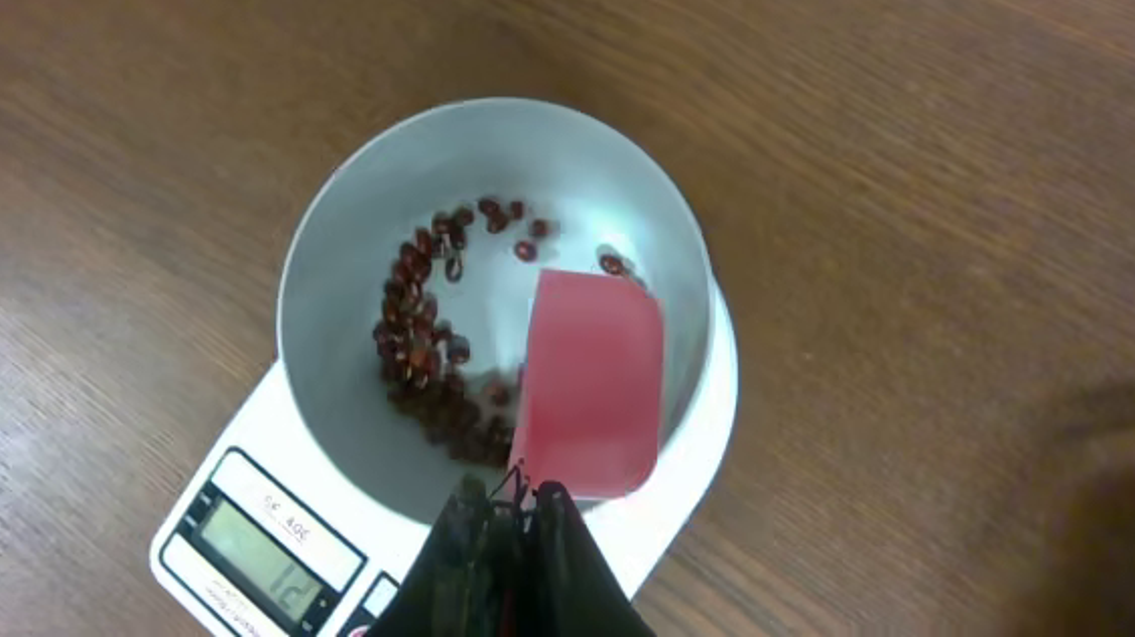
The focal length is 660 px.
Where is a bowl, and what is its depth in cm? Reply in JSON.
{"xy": [513, 150], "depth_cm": 20.4}
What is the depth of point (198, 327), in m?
0.279
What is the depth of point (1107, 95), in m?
0.254
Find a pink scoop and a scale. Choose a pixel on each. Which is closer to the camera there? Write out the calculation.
Pink scoop: pixel (583, 446), depth: about 10.9 cm
Scale: pixel (283, 553), depth: about 23.7 cm
Comparison: 10.9 < 23.7
Answer: pink scoop
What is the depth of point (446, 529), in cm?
7.6
